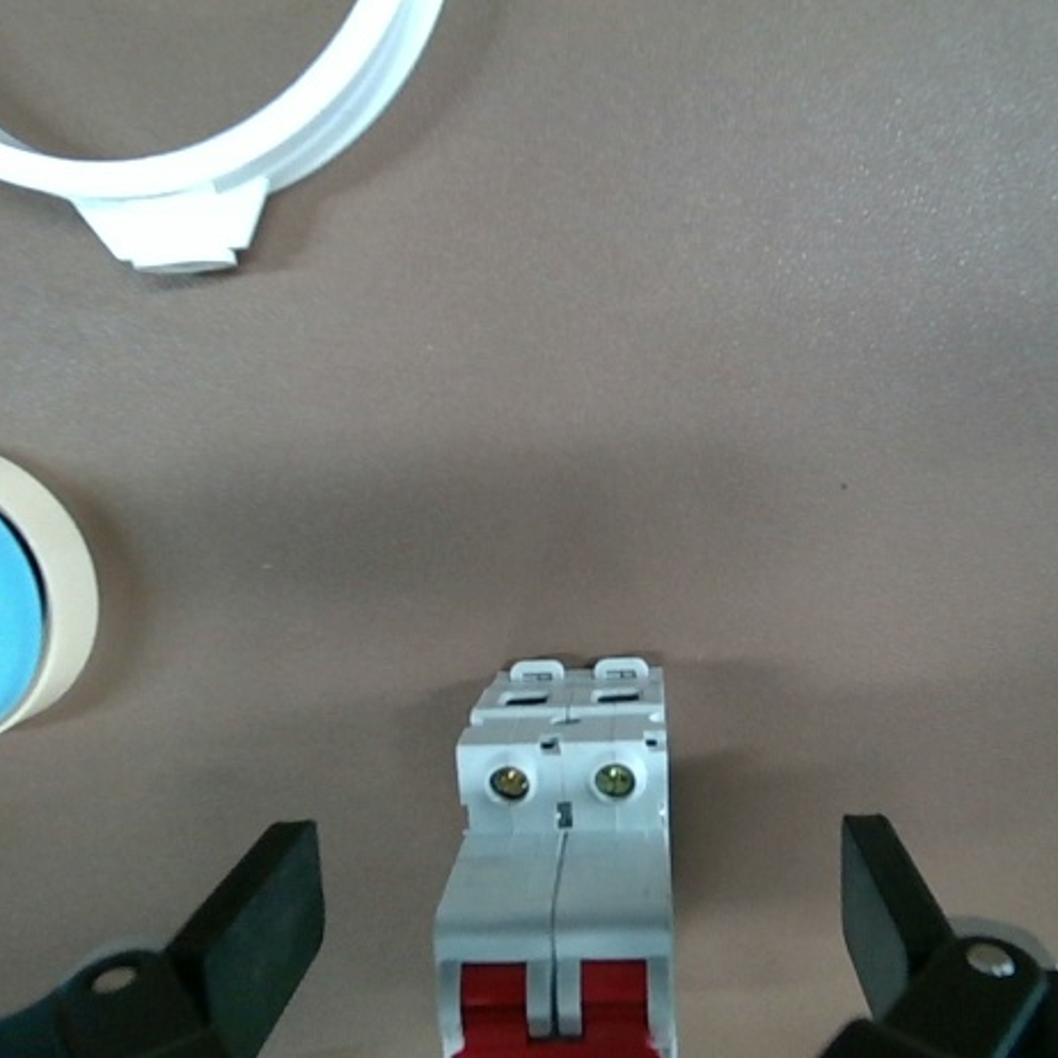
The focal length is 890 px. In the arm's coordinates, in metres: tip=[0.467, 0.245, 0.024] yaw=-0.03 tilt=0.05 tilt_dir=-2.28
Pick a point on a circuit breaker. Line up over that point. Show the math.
Circuit breaker: pixel (562, 871)
Spot straight below the gripper: (581, 834)
Gap right in the picture ≈ 0.000 m
Gap up in the picture ≈ 0.006 m, ignoring height (the point only appears below the landing spot because of the viewpoint)
Picture right, in the arm's axes = (cos(yaw), sin(yaw)) = (cos(-0.03), sin(-0.03)) = (1.000, -0.030)
Picture up, in the arm's axes = (-sin(yaw), cos(yaw)) = (0.030, 1.000)
Move = gap right · picture right + gap up · picture up = 0.000 · (1.000, -0.030) + 0.006 · (0.030, 1.000) = (0.000, 0.006) m
Target = tip + move = (0.467, 0.245) + (0.000, 0.006) = (0.467, 0.251) m
Length of the move = √(0.000² + 0.006²) = 0.006 m
Already lined up (within 0.02 m)? 0.006 < 0.02, so yes
